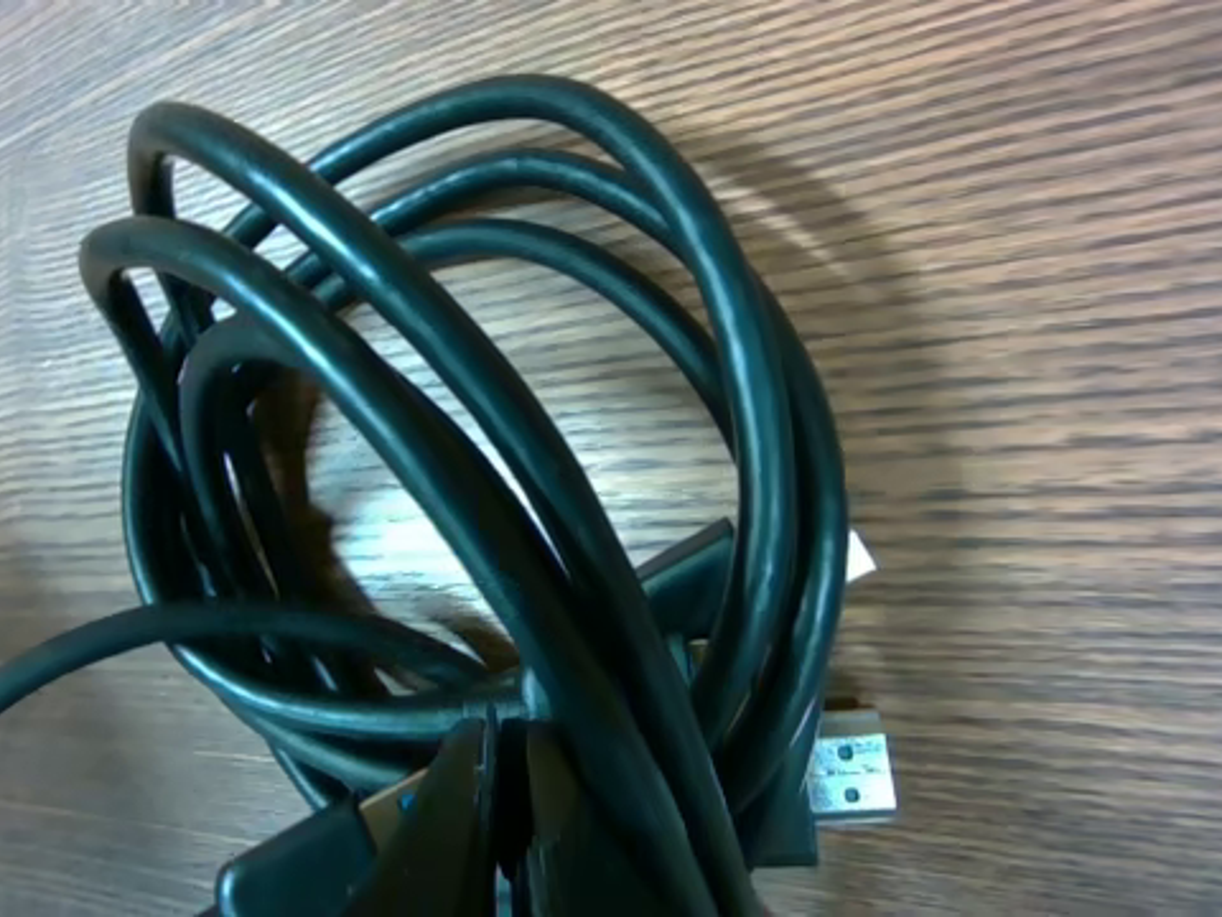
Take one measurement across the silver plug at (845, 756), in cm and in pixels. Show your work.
Actual size: about 1.3 cm
Edge pixels: (838, 710), (856, 818)
Size in the image = sqrt((856 - 838)^2 + (818 - 710)^2) = 109 px
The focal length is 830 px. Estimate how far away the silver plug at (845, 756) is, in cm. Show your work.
Distance from the camera = focal length * actual size / size in the image = 830 * 1.3 / 109 = 9.9 cm
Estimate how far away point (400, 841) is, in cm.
6.5
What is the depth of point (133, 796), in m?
0.161
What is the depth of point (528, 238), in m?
0.121
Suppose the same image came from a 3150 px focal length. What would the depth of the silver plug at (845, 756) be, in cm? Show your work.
Distance from the camera = focal length * actual size / size in the image = 3150 * 1.3 / 109 = 37.6 cm
